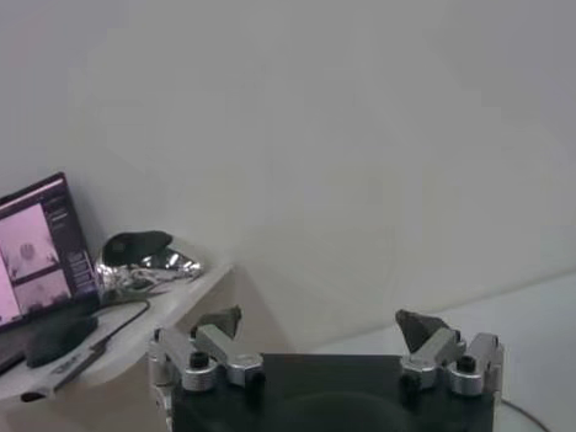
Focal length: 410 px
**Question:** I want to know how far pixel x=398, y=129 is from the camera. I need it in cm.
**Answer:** Pixel x=398, y=129 sits about 63.3 centimetres away.

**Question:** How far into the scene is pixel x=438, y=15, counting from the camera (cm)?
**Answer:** Maybe 58.9 centimetres.

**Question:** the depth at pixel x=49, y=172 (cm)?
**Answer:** 79.4 centimetres, roughly.

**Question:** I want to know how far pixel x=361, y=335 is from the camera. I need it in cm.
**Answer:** That's 70.6 centimetres.

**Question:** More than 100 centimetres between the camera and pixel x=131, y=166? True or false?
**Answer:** False.

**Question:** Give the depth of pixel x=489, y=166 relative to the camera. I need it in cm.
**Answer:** The camera is 61.2 centimetres from pixel x=489, y=166.

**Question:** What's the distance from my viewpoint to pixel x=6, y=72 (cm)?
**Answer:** Roughly 77.2 centimetres.

